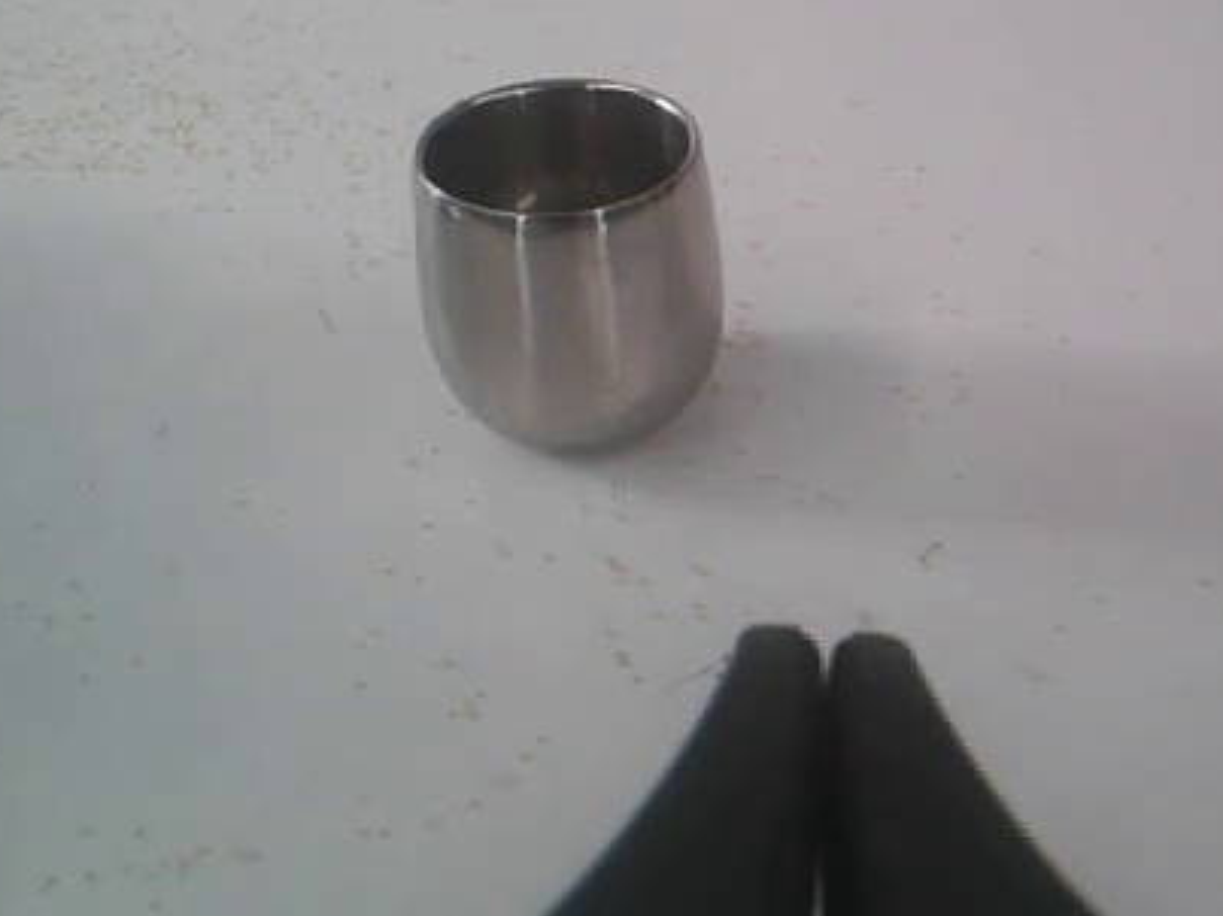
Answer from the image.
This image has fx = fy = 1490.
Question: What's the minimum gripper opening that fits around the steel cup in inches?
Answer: 2.9 inches or so.

